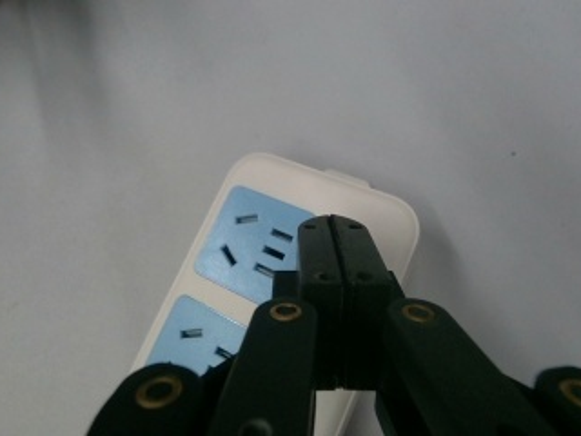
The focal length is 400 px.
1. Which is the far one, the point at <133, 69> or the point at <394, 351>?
The point at <133, 69> is farther.
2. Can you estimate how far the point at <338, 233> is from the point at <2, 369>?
Approximately 0.182 metres.
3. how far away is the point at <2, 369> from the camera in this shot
About 0.180 metres.
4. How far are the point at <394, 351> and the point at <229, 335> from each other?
Around 0.074 metres.
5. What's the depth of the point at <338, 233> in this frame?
About 0.092 metres.
